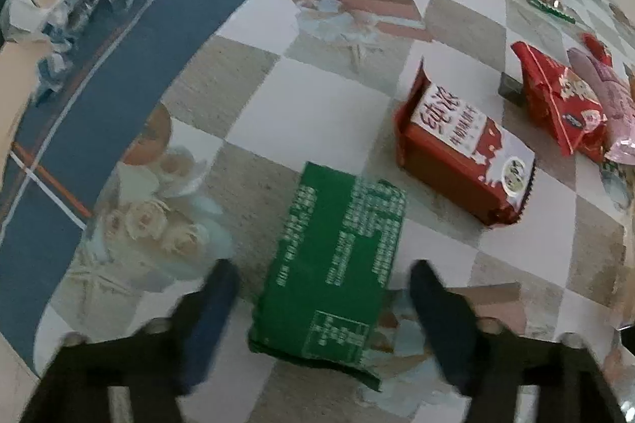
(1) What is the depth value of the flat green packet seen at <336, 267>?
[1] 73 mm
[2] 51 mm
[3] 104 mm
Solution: [3] 104 mm
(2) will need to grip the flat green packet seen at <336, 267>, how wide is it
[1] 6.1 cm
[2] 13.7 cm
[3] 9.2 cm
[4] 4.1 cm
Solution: [4] 4.1 cm
